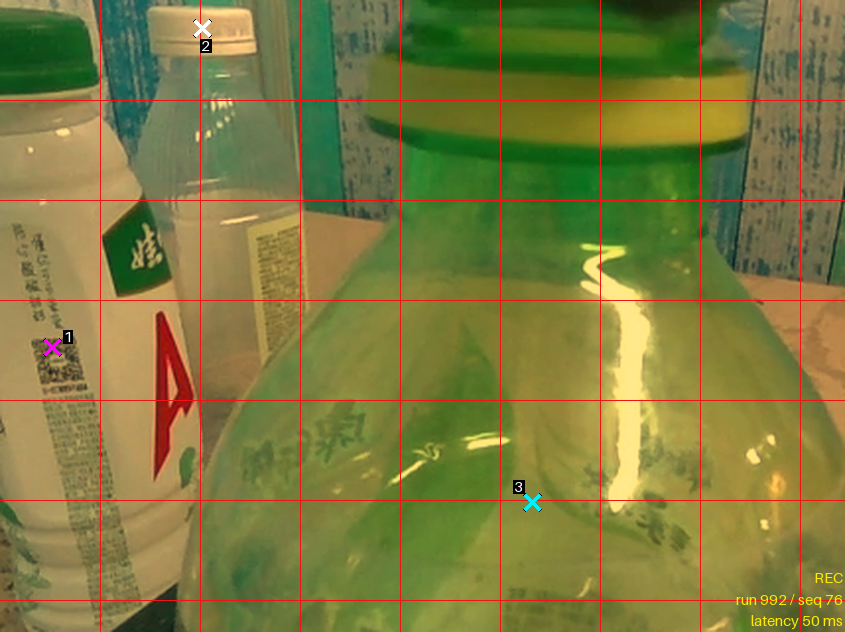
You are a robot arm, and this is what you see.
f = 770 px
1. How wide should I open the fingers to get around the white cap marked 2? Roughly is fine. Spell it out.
eighteen millimetres
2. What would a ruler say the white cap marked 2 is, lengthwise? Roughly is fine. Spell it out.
thirty-nine millimetres
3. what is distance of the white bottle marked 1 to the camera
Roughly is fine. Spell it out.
two hundred eleven millimetres
